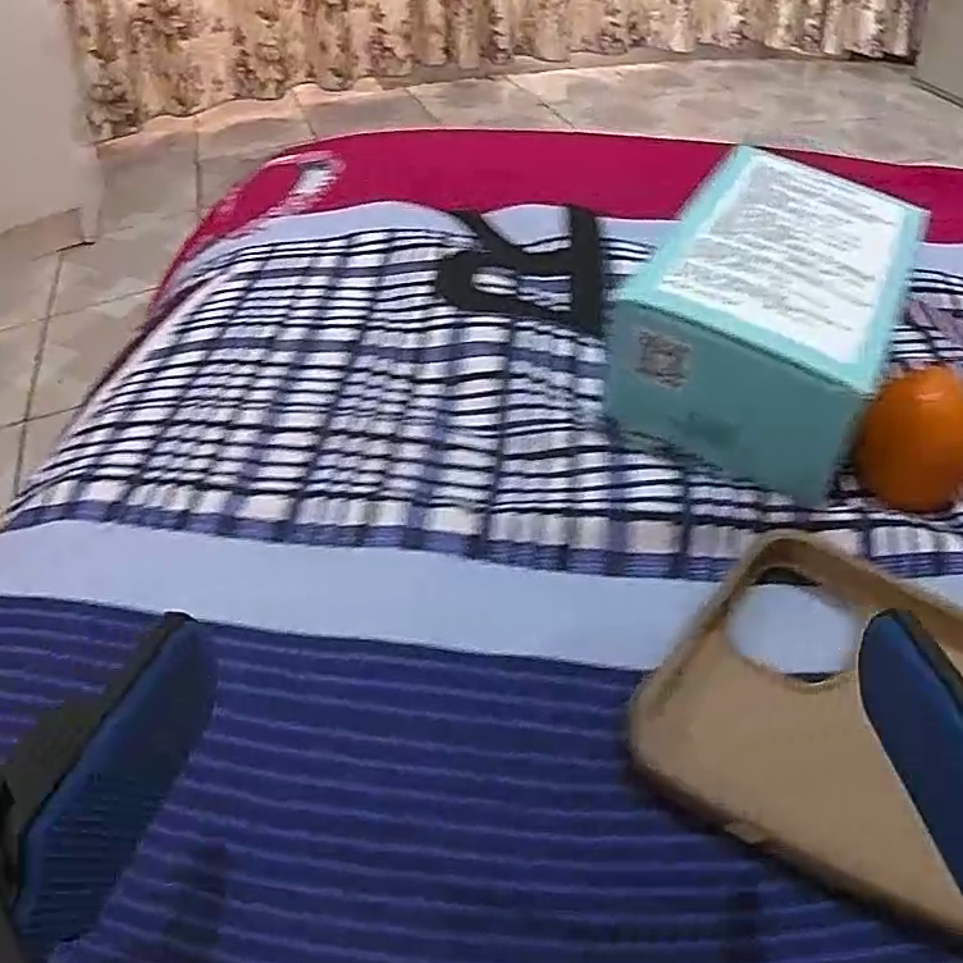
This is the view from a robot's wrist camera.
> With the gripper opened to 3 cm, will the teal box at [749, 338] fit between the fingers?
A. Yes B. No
B
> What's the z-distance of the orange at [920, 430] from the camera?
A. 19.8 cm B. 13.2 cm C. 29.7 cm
A
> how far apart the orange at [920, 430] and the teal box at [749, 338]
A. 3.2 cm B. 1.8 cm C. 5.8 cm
C
